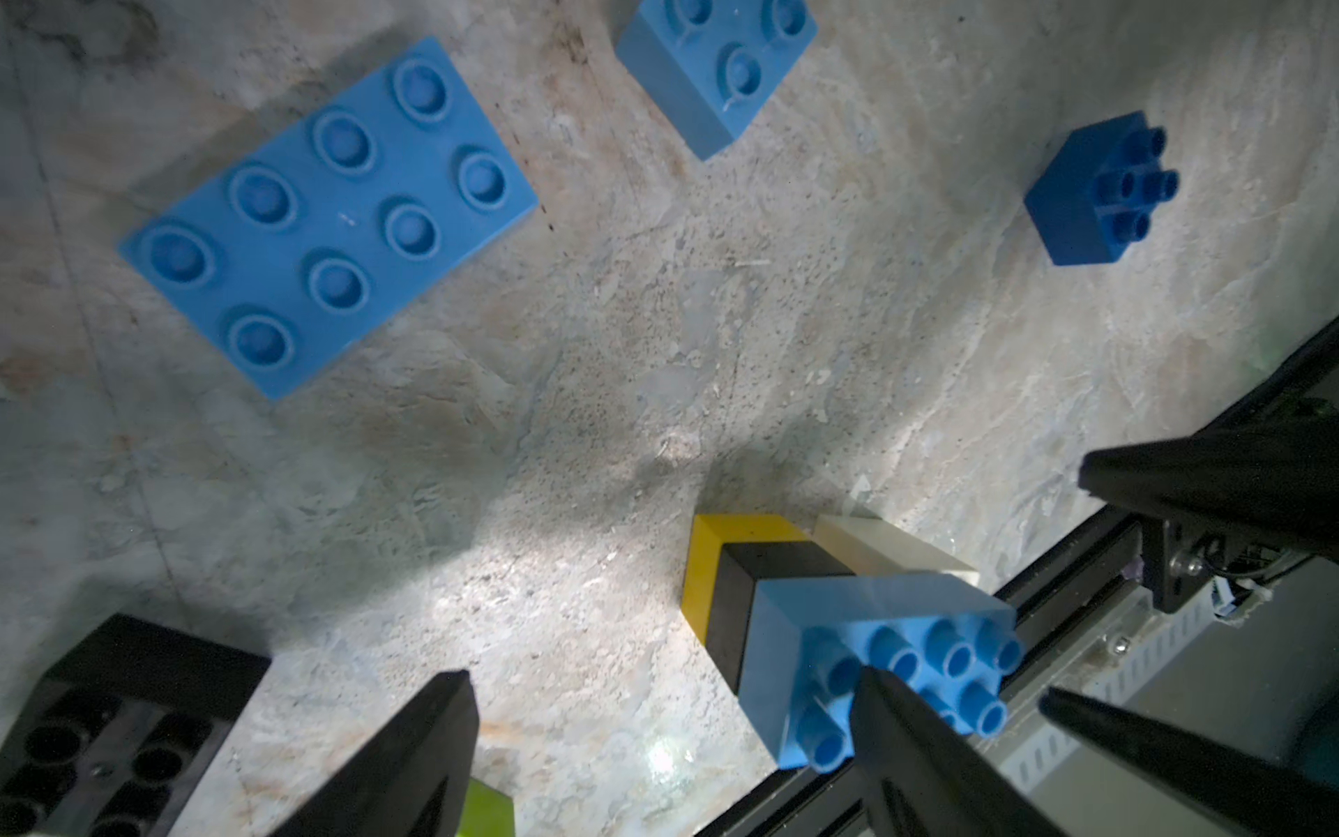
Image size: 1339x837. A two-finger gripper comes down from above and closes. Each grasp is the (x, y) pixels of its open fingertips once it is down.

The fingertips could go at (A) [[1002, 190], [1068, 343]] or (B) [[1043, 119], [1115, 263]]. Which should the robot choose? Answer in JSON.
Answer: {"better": "B", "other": "misses"}

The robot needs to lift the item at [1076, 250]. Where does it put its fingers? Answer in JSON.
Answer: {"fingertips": [[1071, 105], [1096, 275]]}

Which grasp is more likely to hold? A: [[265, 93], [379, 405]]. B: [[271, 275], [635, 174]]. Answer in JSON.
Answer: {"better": "A", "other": "finger_hits_object"}

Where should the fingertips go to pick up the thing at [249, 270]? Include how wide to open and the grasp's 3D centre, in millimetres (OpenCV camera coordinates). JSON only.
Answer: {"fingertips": [[255, 94], [458, 345]], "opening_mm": 55, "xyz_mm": [-62, -38, 99]}

